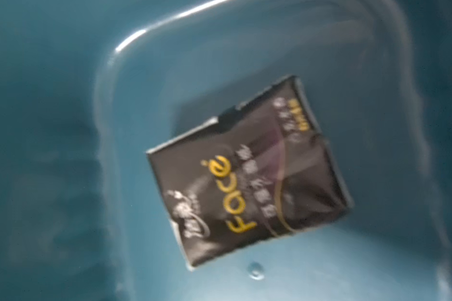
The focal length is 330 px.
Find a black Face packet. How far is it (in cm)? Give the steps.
Pixel: (248, 177)
Endpoints: (167, 208), (327, 141)
Span in pixels = sqrt((327 - 167)^2 + (208 - 141)^2) = 173 px
True span ≈ 6.1 cm
Depth = focal length * true span / span in pixels = 330 * 6.1 / 173 = 11.6 cm
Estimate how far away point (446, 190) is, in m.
0.110
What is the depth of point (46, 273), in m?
0.130
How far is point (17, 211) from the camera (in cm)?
12.4
